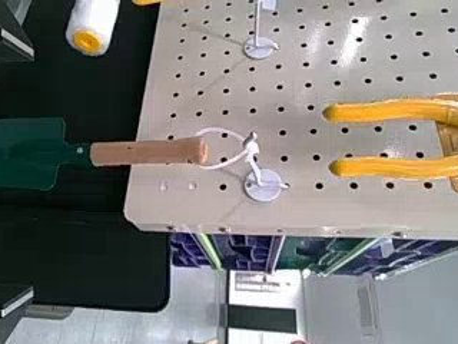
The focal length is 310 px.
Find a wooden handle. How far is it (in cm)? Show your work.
Position in the image: (186, 151)
Edges: (90, 154), (206, 150)
Size in the image = sqrt((206 - 90)^2 + (154 - 150)^2) = 116 px
Physical size ≈ 8.9 cm
Distance from the camera = focal length * physical size / size in the image = 310 * 8.9 / 116 = 23.8 cm
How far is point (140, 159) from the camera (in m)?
0.228
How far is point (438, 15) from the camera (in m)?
0.330
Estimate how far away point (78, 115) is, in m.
0.403
